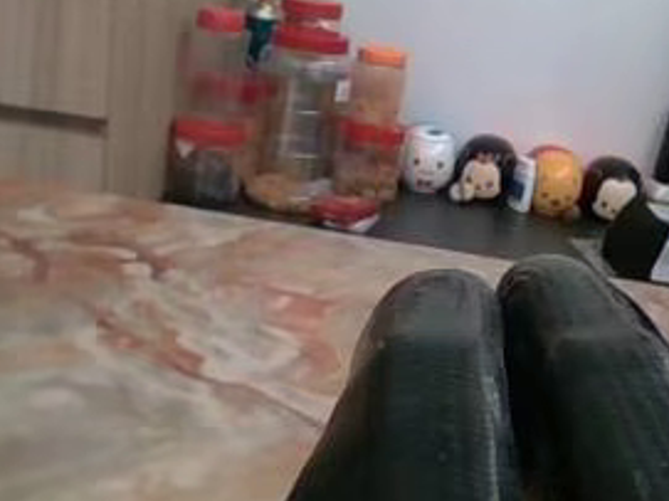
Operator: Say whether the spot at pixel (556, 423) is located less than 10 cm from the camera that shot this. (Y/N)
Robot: Y.
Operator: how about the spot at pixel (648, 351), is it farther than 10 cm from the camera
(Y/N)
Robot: N.
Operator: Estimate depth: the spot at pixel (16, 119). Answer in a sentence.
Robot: The spot at pixel (16, 119) appears at a camera distance of 118.1 cm.
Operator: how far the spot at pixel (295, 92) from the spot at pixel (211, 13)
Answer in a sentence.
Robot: As the crow flies, the spot at pixel (295, 92) to the spot at pixel (211, 13) is 15.4 cm.
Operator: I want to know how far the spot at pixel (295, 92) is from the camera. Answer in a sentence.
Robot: The spot at pixel (295, 92) appears at a camera distance of 138.8 cm.
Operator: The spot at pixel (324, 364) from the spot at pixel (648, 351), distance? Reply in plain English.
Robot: Straight-line distance, the spot at pixel (324, 364) to the spot at pixel (648, 351): 55.6 cm.
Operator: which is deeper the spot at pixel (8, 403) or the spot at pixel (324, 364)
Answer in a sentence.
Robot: In terms of distance to the camera, between the spot at pixel (8, 403) and the spot at pixel (324, 364) the larger belongs to the spot at pixel (324, 364).
